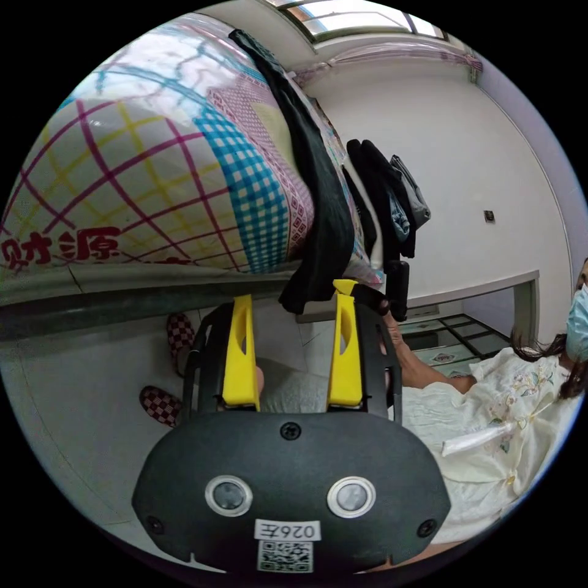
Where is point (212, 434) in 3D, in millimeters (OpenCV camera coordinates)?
(-28, 45, 42)

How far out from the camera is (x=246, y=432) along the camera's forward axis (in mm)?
44

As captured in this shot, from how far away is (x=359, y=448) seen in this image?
39 mm

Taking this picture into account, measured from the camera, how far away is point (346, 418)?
0.159ft

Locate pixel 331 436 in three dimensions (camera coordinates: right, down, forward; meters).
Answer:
(0.010, 0.043, 0.043)

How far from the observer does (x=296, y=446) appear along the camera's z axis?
4.1cm

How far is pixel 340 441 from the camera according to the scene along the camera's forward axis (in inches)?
1.65

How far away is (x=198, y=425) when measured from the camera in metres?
0.044

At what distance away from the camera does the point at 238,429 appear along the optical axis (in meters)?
0.045

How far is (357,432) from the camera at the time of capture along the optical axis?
4.4 centimetres

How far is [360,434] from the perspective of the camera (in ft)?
0.142
